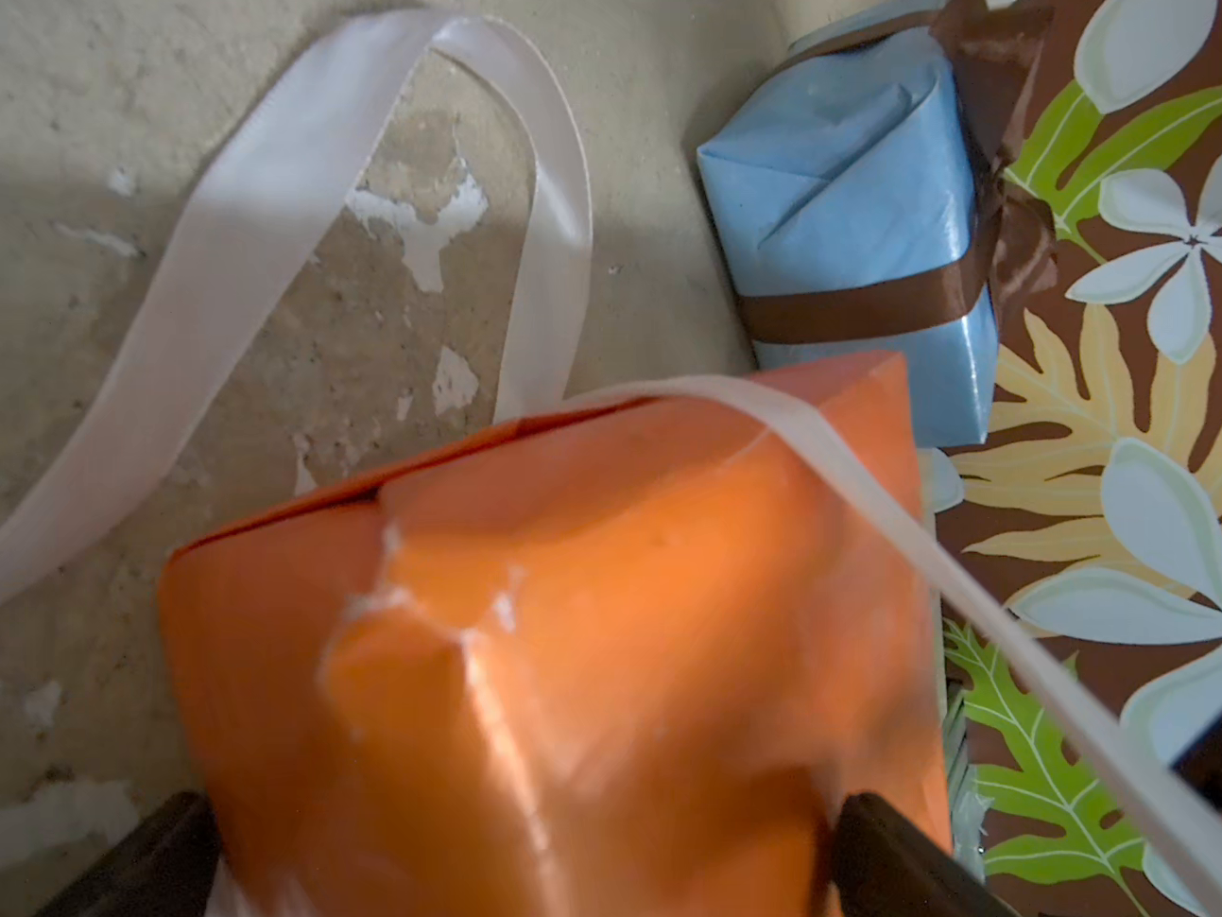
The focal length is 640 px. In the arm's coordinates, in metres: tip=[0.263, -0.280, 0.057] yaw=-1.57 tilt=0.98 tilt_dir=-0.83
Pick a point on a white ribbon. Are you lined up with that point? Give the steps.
White ribbon: pixel (208, 263)
Spot straight below the gripper: (535, 832)
Error right in the image ≈ -0.035 m
Error up in the image ≈ 0.085 m
Image right, in the arm's axes = (cos(yaw), sin(yaw)) = (cos(-1.57), sin(-1.57)) = (0.001, -1.000)
Image up, in the arm's axes = (-sin(yaw), cos(yaw)) = (1.000, 0.001)
Move = error right × image right + error up × image up = -0.035 × (0.001, -1.000) + 0.085 × (1.000, 0.001) = (0.085, 0.035) m
New position = tip + move = (0.263, -0.280) + (0.085, 0.035) = (0.348, -0.245) m
Length of the move = √(0.085² + 0.035²) = 0.092 m
Lined up (within 0.02 m)? 0.092 ≥ 0.02, so no
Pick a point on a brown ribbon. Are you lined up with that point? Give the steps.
Brown ribbon: pixel (989, 43)
Spot straight below the gripper: (535, 832)
Error right in the image ≈ 0.149 m
Error up in the image ≈ 0.185 m
Image right, in the arm's axes = (cos(yaw), sin(yaw)) = (cos(-1.57), sin(-1.57)) = (0.001, -1.000)
Image up, in the arm's axes = (-sin(yaw), cos(yaw)) = (1.000, 0.001)
Move = error right × image right + error up × image up = 0.149 × (0.001, -1.000) + 0.185 × (1.000, 0.001) = (0.185, -0.149) m
New position = tip + move = (0.263, -0.280) + (0.185, -0.149) = (0.448, -0.429) m
Length of the move = √(0.185² + (-0.149)²) = 0.238 m
Lined up (within 0.02 m)? 0.238 ≥ 0.02, so no
